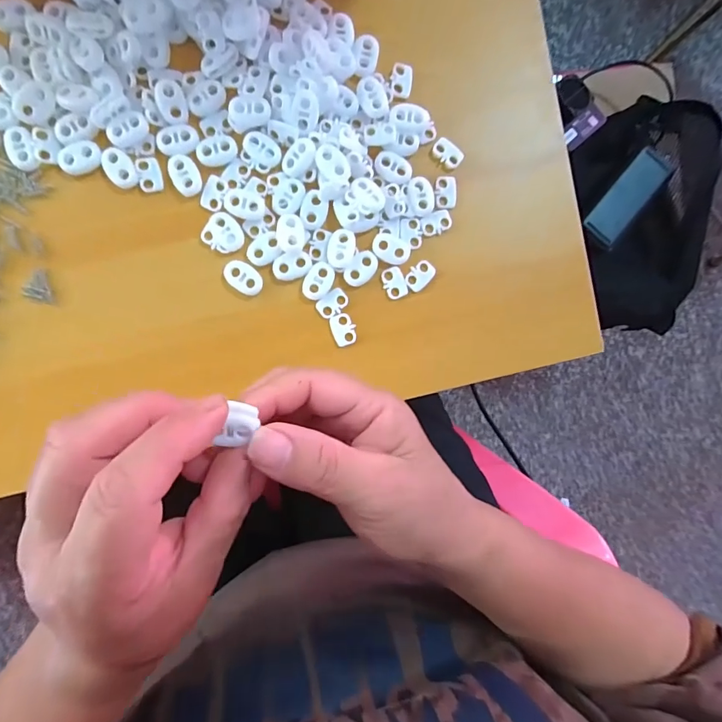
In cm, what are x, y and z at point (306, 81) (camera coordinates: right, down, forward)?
(-2.9, -15.0, 23.3)

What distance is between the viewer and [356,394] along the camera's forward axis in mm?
187

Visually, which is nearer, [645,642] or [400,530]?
[400,530]

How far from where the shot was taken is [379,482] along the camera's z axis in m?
0.171

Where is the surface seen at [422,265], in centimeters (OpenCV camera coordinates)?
(3.6, -5.7, 25.8)

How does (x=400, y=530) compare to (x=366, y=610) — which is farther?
(x=366, y=610)

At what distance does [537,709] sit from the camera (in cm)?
19.7

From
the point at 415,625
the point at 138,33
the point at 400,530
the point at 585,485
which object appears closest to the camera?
the point at 400,530

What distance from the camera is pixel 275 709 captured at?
237 mm

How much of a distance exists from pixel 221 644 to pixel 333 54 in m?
0.345

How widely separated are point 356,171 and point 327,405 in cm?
14.1

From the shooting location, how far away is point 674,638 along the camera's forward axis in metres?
0.245

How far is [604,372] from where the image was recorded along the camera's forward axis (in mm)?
853

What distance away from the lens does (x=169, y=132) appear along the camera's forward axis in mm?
236

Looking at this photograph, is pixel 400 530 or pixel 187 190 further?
pixel 187 190

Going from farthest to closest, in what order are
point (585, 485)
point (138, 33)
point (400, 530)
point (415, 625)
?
1. point (585, 485)
2. point (415, 625)
3. point (138, 33)
4. point (400, 530)

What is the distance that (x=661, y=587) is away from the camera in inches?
36.23

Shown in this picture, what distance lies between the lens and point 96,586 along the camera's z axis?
0.434 ft

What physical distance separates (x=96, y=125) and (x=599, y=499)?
38.41 inches

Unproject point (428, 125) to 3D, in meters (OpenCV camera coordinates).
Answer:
(0.039, -0.137, 0.253)

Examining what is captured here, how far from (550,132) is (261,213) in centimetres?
18.0

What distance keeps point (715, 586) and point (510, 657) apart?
98.6 cm

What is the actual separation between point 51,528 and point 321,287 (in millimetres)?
165
